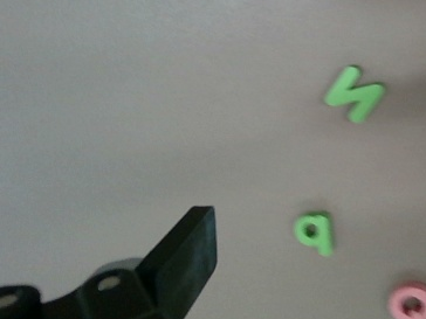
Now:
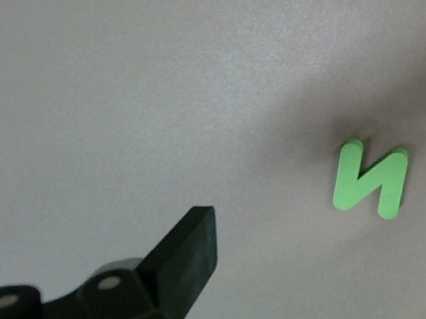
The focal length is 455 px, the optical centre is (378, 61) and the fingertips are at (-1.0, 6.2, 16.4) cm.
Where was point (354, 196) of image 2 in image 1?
[340, 100]
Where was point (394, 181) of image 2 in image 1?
[369, 101]
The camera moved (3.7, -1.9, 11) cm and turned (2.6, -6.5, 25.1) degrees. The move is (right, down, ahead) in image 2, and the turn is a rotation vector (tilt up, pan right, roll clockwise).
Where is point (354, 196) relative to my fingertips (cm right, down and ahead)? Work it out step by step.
Match in image 1: (340, 100)
Lens distortion: small
Corrected for the turn = (340, 100) rotated by (-2.6, 6.5, -25.1) degrees = (415, 122)
Shift in y = 122 − 196 = -74 px
Pixels from centre = 122 − 61 = 61 px
Depth = (focal length × move down − pixels from centre × move ahead) ÷ shift = (455 × (-1.9) − 61 × 11) ÷ (-74) = (-864.5 − 671) ÷ (-74) = -1535.5 ÷ (-74) = 20.8 cm
Right of the camera = (x − centre x) × depth ÷ focal length = (354 − 378) × 20.8 ÷ 455 = -1.1 cm
Down from the camera = (y − centre y) × depth ÷ focal length = (196 − 61) × 20.8 ÷ 455 = 6.2 cm
Offset = (right, down, depth) − fingertips = (-1.1, 6.2, 20.8) − (-1.0, 6.2, 16.4) = (-0.1, 0.0, 4.4) cm
Is that point where the fingertips would close? no
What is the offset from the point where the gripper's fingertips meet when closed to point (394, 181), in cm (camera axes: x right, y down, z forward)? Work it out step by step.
Match in image 1: (369, 101)
Lens distortion: small
Corrected for the turn = (369, 101) rotated by (-2.6, 6.5, -25.1) degrees = (442, 110)
Shift in y = 110 − 181 = -71 px
Pixels from centre = 110 − 61 = 49 px
Depth = (focal length × move down − pixels from centre × move ahead) ÷ shift = (455 × (-1.9) − 49 × 11) ÷ (-71) = (-864.5 − 539) ÷ (-71) = -1403.5 ÷ (-71) = 19.8 cm
Right of the camera = (x − centre x) × depth ÷ focal length = (394 − 378) × 19.8 ÷ 455 = 0.7 cm
Down from the camera = (y − centre y) × depth ÷ focal length = (181 − 61) × 19.8 ÷ 455 = 5.2 cm
Offset = (right, down, depth) − fingertips = (0.7, 5.2, 19.8) − (-1.0, 6.2, 16.4) = (1.7, -1.0, 3.4) cm
Is that point where the fingertips would close? no
